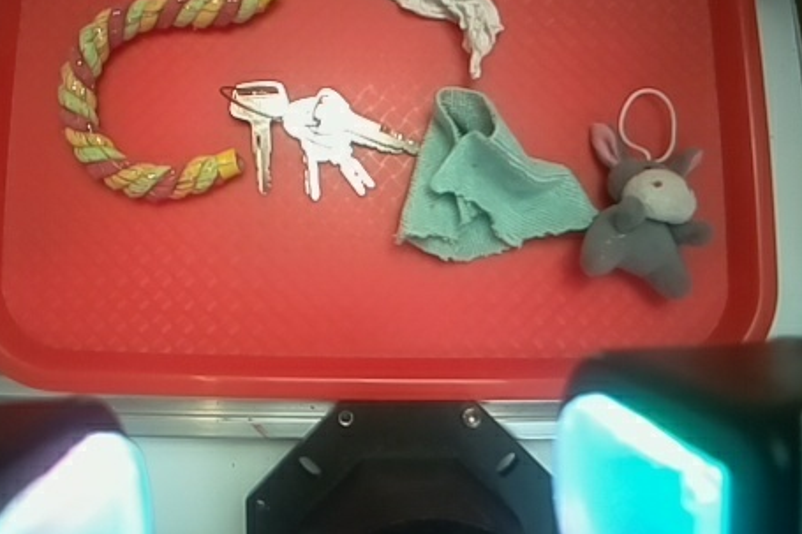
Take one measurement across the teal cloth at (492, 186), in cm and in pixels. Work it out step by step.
Physical size ≈ 9.0 cm
Edge pixels: (417, 162), (593, 219)
Size in pixels = sqrt((593 - 417)^2 + (219 - 162)^2) = 185 px
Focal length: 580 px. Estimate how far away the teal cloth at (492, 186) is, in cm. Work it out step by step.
Distance = focal length * physical size / size in pixels = 580 * 9.0 / 185 = 28.2 cm
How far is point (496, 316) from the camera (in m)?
0.29
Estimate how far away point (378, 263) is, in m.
0.29
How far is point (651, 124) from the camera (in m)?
0.30
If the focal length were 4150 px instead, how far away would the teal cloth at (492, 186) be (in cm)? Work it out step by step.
Distance = focal length * physical size / size in pixels = 4150 * 9.0 / 185 = 201.9 cm
